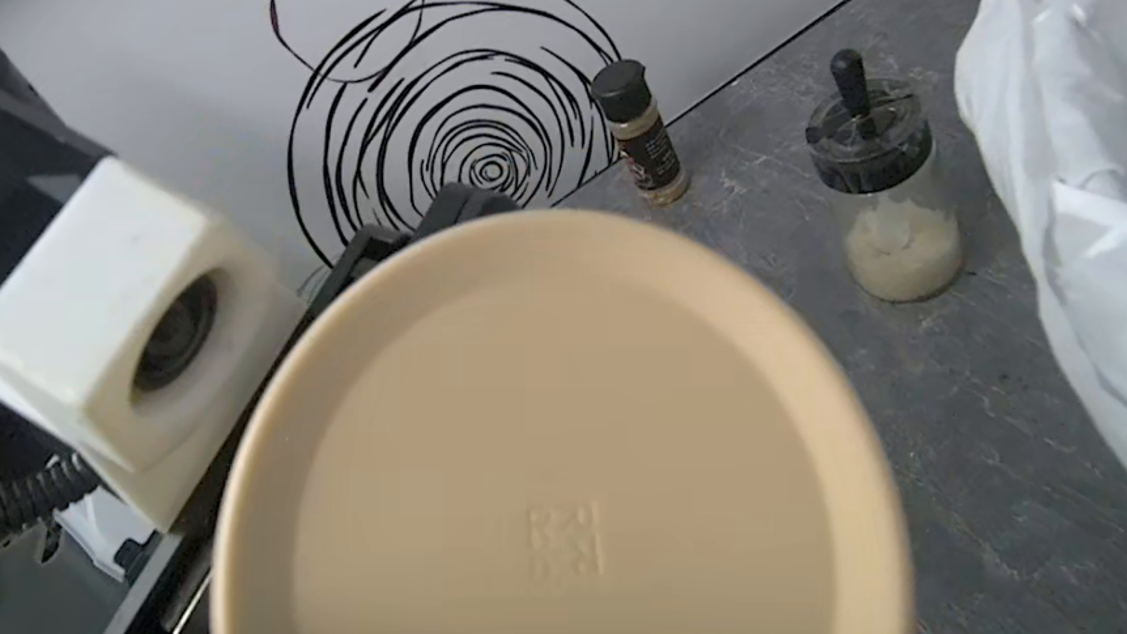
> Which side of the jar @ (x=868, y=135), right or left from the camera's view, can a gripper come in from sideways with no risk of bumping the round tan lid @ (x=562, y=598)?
right
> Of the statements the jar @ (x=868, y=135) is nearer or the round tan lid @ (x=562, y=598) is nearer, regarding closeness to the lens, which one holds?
the round tan lid is nearer
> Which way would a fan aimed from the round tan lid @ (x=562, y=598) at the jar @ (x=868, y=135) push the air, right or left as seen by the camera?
right
